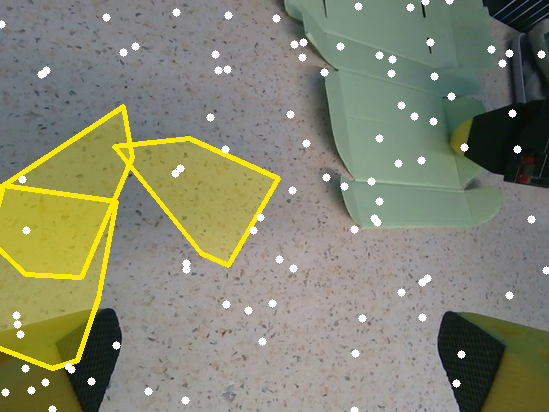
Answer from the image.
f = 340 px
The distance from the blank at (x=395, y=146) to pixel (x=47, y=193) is 26.7 cm.
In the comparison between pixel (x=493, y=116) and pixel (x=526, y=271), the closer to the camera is pixel (x=493, y=116).
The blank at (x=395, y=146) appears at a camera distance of 30.3 cm.
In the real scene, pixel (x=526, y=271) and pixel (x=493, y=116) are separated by 17.7 cm, point to point.
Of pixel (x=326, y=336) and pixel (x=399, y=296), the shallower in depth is pixel (x=326, y=336).
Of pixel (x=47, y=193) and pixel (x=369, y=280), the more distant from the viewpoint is pixel (x=369, y=280).
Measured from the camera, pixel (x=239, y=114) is 23.6 cm away.
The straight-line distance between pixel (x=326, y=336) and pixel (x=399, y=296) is 7.5 cm.
